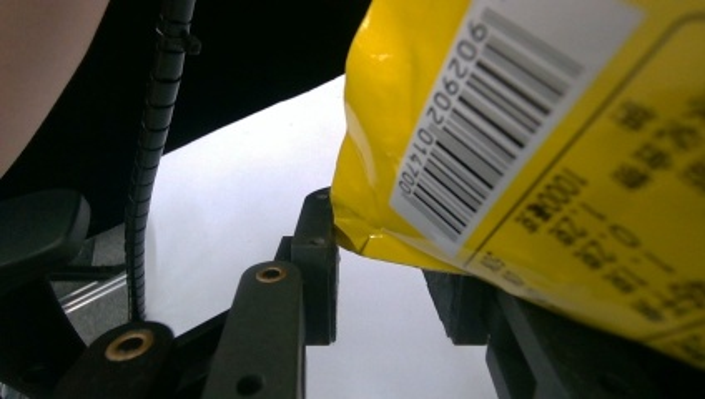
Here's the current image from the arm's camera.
Find the distance between pixel (386, 197) and the camera. Give it in centimetres.
7.4
Find the distance between pixel (103, 182) and the camera. Give it in centimetres.
105.8
Find the distance between pixel (182, 238) and the camera. Give it in centimetres.
31.2
